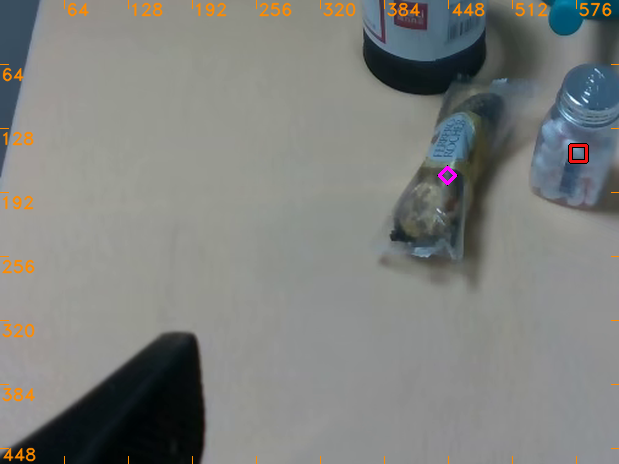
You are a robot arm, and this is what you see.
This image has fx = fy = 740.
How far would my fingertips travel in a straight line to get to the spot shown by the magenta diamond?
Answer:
0.276 m
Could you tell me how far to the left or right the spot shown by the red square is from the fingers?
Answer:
right 0.092 m
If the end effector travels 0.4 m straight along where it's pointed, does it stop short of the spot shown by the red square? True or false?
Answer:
false
